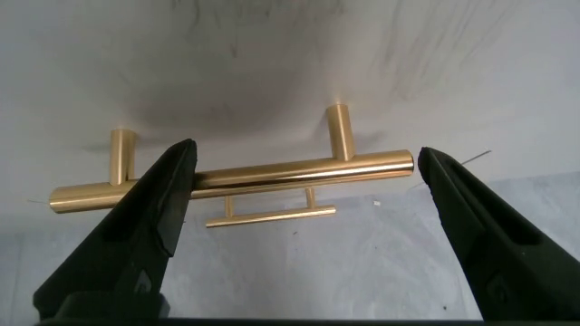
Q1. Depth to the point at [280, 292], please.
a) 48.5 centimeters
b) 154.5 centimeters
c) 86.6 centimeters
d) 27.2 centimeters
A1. a

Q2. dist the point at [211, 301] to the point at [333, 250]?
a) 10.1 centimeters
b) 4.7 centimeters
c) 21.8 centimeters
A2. c

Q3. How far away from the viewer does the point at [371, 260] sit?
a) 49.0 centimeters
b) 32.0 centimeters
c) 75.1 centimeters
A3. a

